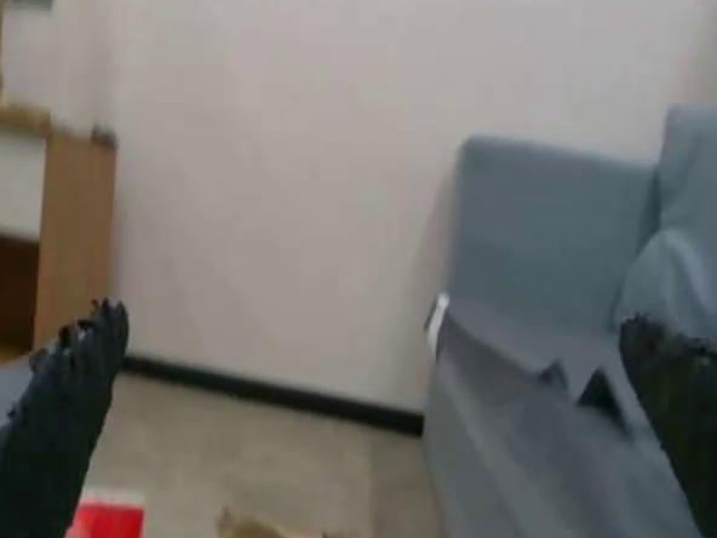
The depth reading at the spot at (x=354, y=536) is 1.0m.
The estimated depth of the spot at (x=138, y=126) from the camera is 1.5m.
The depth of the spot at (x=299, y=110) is 1.5m.
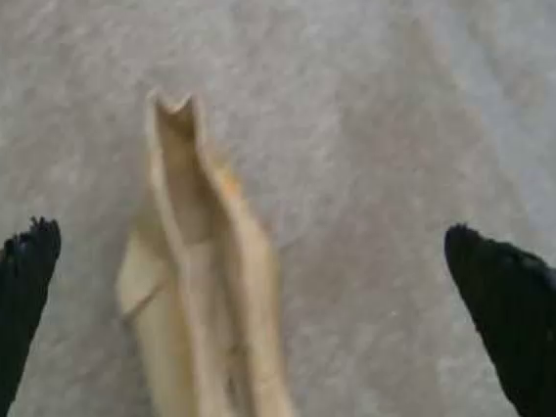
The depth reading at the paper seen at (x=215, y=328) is 0.2m.
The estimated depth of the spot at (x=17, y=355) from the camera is 0.1m.
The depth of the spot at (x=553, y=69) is 0.5m.
